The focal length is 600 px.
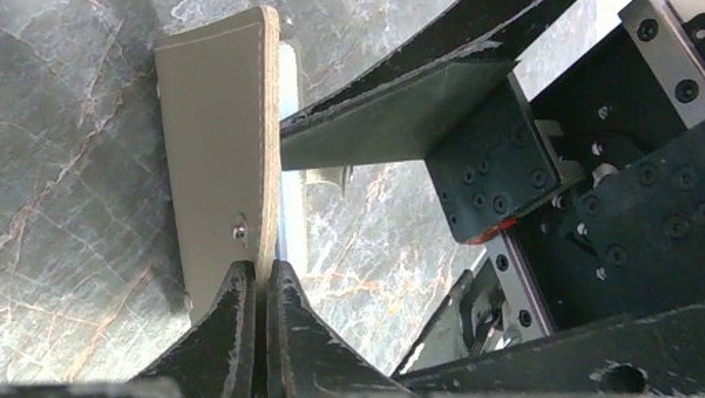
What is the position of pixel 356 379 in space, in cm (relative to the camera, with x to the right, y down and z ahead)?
(0.0, 2.4, 7.9)

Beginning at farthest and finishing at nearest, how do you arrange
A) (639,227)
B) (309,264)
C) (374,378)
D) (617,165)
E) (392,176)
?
(392,176) > (309,264) > (617,165) > (639,227) > (374,378)

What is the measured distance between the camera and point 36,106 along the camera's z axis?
0.158 meters

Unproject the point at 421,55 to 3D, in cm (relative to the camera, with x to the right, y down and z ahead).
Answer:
(1.9, -4.2, 18.0)

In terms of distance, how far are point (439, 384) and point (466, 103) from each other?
0.310 ft

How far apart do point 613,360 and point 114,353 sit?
14.8 cm

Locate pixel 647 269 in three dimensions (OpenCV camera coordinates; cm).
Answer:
(7.4, 1.8, 16.3)

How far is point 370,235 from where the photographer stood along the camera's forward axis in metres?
0.323

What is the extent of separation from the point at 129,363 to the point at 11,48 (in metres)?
0.111

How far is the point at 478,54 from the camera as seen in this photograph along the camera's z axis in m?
0.177

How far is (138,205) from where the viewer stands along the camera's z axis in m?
0.192

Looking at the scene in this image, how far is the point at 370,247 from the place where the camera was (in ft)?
1.064

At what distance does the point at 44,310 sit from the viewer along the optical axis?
0.553ft

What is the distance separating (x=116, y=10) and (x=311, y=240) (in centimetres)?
14.0

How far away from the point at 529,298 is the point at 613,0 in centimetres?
54.5

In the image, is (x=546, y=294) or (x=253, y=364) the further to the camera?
(x=546, y=294)

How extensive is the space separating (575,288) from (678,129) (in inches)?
2.10

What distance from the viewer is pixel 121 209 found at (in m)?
0.187

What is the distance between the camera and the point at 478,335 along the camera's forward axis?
450 millimetres

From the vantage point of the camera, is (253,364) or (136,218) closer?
(253,364)

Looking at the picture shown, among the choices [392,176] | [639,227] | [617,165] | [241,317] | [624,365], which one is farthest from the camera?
[392,176]

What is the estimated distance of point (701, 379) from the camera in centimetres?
13.2

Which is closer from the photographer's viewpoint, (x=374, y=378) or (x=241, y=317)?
(x=374, y=378)
